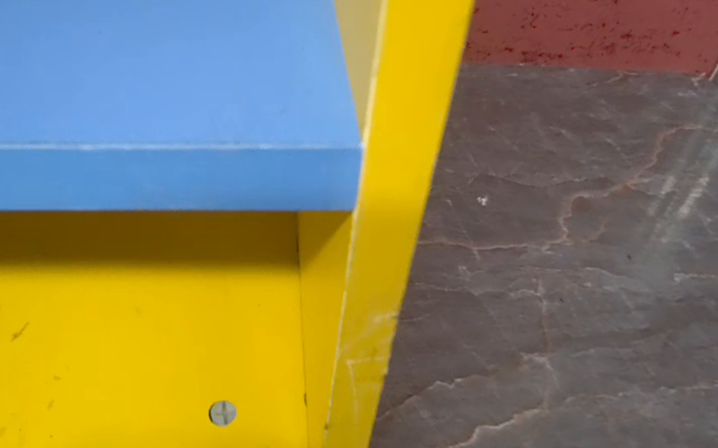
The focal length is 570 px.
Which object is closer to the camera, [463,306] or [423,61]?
[423,61]

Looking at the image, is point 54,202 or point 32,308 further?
point 32,308

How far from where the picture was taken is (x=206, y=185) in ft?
0.296

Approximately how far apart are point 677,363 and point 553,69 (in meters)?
0.238

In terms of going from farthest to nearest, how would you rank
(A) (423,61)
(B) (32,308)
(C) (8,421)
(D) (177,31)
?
(B) (32,308), (C) (8,421), (D) (177,31), (A) (423,61)

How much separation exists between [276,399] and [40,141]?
0.140 metres

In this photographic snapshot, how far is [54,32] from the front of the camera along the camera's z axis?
0.109 m

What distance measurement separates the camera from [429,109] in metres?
0.089

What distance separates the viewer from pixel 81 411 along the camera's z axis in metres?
0.188

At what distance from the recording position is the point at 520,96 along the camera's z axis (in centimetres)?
40.2

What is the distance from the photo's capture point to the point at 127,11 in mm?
117

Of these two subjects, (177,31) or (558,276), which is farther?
(558,276)

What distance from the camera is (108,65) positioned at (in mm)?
100

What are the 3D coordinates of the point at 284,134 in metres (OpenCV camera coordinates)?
(-0.012, -0.013, 0.090)

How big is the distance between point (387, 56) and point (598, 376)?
0.203m

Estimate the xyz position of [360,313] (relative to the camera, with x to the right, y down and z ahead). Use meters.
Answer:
(-0.001, 0.017, 0.114)

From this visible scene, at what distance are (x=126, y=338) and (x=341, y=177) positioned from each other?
15.4cm

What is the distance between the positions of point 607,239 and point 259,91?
0.834 feet

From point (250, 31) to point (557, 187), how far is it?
10.06 inches

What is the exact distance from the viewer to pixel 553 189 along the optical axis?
0.332m

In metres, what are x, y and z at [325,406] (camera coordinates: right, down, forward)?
(-0.009, 0.042, 0.139)

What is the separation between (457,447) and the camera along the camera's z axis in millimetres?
211

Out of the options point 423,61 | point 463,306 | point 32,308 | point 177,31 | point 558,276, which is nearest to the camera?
point 423,61
